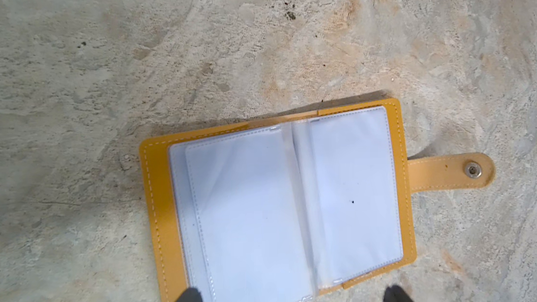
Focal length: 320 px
1. Along the approach axis, how far is the card holder located at (x=280, y=205) ahead of the jaws?
Approx. 78 millimeters.
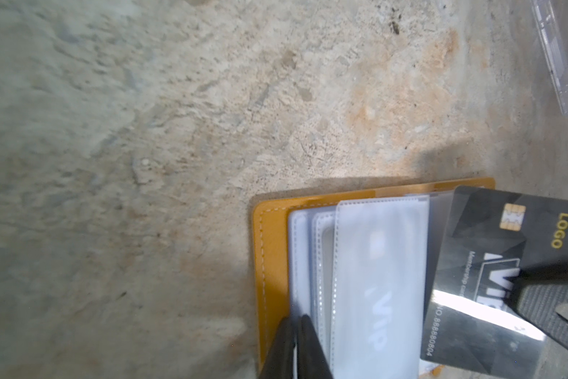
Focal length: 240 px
2. Along the approach axis, how far is the black credit card located at (x=478, y=243) ahead of the jaws?
Approx. 31 millimeters.
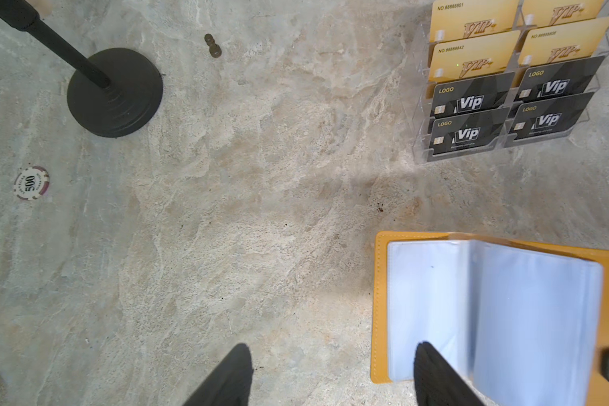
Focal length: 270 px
3. Along the approach axis, how far is the poker chip ahead of the jaws?
Approx. 234 millimeters.
